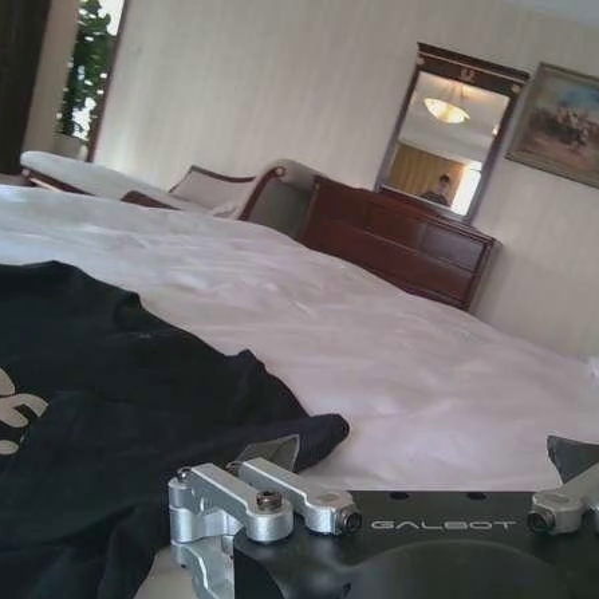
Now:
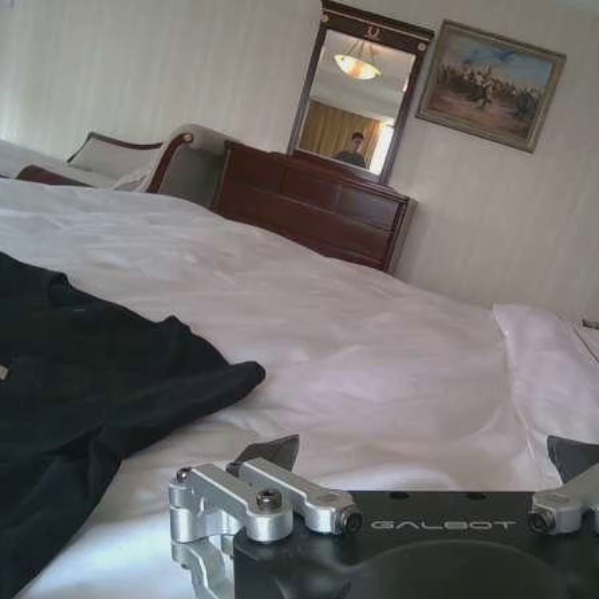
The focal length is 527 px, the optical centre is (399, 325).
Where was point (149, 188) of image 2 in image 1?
[239, 217]
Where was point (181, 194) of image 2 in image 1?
[268, 224]
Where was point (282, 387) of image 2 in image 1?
[368, 448]
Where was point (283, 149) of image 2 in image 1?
[370, 186]
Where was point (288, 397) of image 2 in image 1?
[376, 461]
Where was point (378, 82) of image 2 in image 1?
[466, 126]
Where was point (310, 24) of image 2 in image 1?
[404, 66]
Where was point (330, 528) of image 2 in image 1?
moved
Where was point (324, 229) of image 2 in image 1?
[405, 267]
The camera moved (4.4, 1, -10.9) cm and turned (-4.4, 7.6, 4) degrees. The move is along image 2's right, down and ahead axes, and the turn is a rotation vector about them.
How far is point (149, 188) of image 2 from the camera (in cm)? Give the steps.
In image 1: (239, 217)
Lens distortion: small
With the camera's turn undone = (239, 217) rotated by (4.4, -7.6, -4) degrees = (146, 182)
Shift in y = 182 - 188 = -6 px, too small to triangulate
Estimated depth ≈ 295.8 cm
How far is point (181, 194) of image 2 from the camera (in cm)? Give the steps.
In image 1: (268, 224)
Lens distortion: small
With the camera's turn undone = (268, 224) rotated by (4.4, -7.6, -4) degrees = (179, 188)
Shift in y = 188 - 194 = -6 px, too small to triangulate
Estimated depth ≈ 318.2 cm
